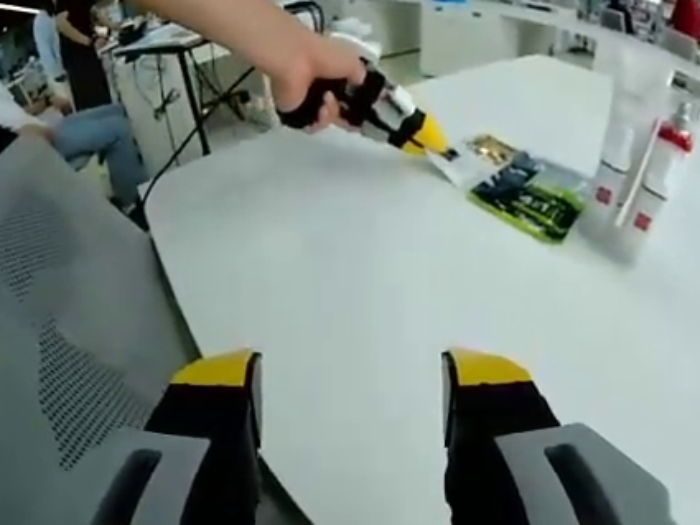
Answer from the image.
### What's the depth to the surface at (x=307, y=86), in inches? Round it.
12

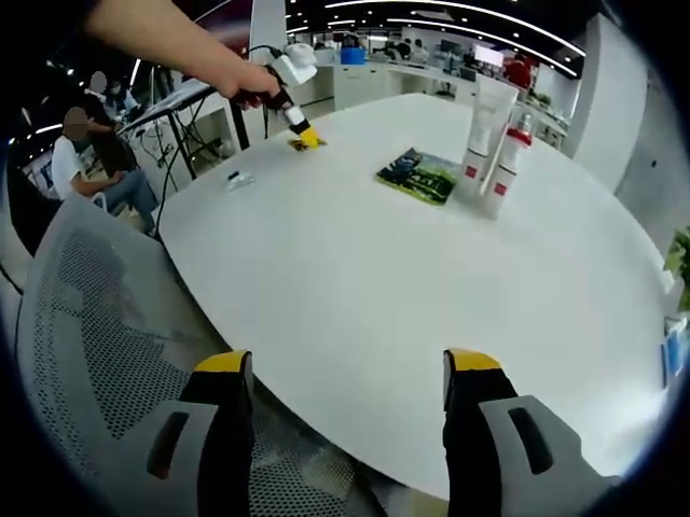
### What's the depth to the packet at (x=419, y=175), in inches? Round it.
13

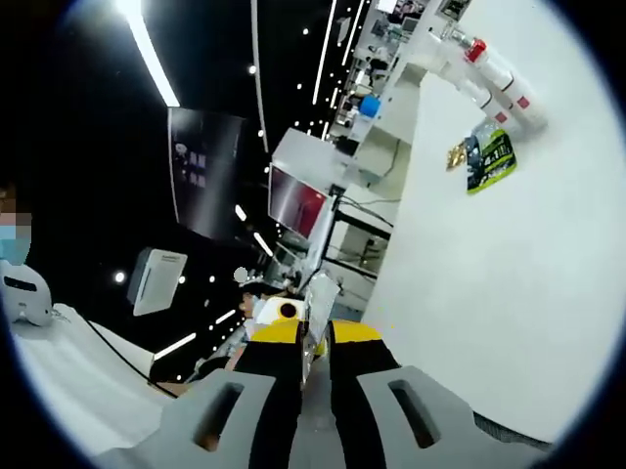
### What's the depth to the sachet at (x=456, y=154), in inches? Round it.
13

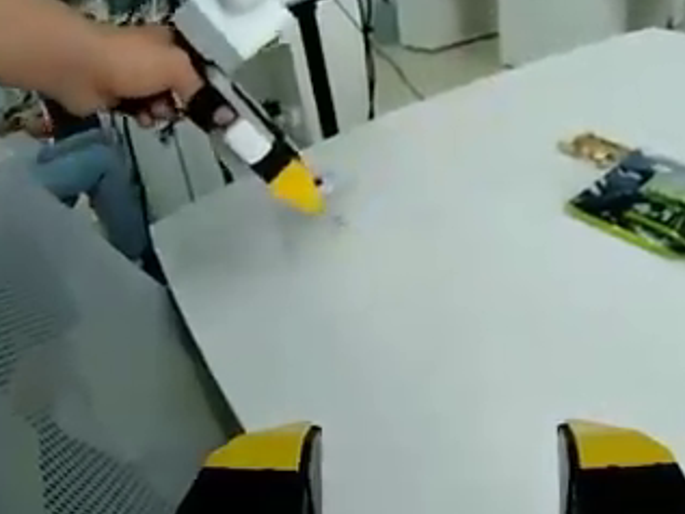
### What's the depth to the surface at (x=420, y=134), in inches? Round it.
20

